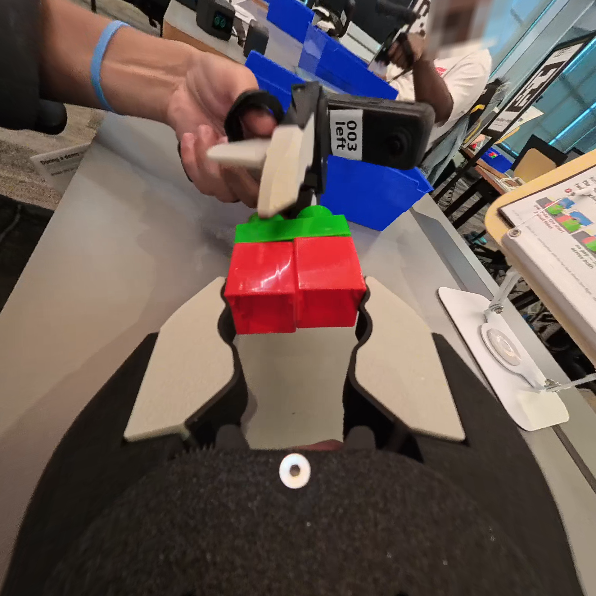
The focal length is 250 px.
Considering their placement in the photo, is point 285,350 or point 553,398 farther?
point 553,398

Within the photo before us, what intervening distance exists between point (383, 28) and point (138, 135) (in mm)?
3952

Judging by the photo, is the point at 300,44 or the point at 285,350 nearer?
the point at 285,350

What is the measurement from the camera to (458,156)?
7.552 feet

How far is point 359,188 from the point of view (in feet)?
1.213

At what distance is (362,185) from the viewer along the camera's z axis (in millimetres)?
365

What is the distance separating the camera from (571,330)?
0.264 metres

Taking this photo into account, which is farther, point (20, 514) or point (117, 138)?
point (117, 138)

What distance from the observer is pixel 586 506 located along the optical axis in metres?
0.287

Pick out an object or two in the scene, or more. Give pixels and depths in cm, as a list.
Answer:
- grey table (97, 258): 19.9 cm
- instruction sheet (564, 219): 30.2 cm
- blue wristband (96, 65): 21.3 cm
- blue bin (371, 193): 37.9 cm
- white stand (483, 348): 38.0 cm

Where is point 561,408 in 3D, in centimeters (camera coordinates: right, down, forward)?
(39.9, 16.7, 37.9)

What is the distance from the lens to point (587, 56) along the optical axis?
4.052 metres

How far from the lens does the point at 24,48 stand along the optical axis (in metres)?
0.198

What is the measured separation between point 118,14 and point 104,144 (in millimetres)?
3451

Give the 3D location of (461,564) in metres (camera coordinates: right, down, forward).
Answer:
(0.025, 0.041, 0.039)

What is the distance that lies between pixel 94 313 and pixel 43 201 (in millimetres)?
1217

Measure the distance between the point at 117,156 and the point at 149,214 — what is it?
9.2 centimetres

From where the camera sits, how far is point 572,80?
4275mm
